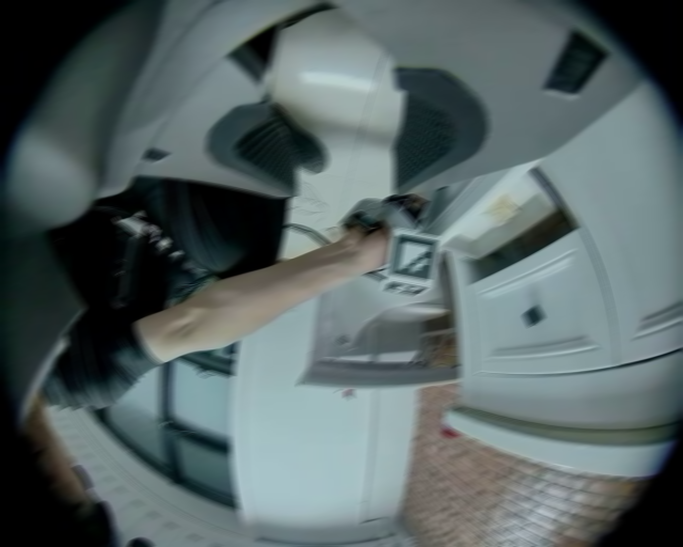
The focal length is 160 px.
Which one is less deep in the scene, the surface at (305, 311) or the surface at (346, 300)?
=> the surface at (346, 300)
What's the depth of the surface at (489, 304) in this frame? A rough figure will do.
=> 28 centimeters
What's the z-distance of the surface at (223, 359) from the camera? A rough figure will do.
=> 115 centimeters
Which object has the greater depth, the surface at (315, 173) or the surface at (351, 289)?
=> the surface at (351, 289)
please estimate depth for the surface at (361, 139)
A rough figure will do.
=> 42 centimeters
